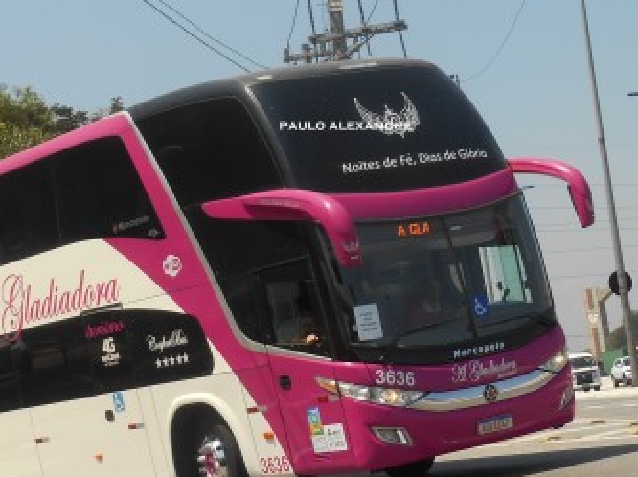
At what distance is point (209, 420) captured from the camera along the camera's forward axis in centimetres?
1709

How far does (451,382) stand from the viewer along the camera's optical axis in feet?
51.8

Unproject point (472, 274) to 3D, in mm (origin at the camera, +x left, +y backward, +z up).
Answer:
(-1448, -16106, -346)

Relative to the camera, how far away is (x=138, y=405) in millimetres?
17595

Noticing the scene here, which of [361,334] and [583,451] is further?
[583,451]

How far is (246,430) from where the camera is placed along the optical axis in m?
16.4

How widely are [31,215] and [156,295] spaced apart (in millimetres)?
2274

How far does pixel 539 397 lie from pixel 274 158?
3.50 metres

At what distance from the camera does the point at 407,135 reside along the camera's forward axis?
16.4 meters

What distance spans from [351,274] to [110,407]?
153 inches

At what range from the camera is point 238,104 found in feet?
53.0

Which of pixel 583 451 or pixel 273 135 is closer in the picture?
pixel 273 135

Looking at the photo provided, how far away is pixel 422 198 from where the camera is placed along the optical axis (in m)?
16.1

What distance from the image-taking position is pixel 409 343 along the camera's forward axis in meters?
15.6

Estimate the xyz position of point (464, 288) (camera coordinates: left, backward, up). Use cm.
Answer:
(-137, -1604, -47)

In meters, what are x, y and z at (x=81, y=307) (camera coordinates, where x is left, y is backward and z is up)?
(2.55, -18.05, -0.74)

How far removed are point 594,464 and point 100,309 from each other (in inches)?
212

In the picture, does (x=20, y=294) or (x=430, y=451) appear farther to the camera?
(x=20, y=294)

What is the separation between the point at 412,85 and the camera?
16.9 m

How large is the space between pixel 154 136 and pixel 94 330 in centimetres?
240

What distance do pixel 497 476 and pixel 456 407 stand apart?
2.24 metres
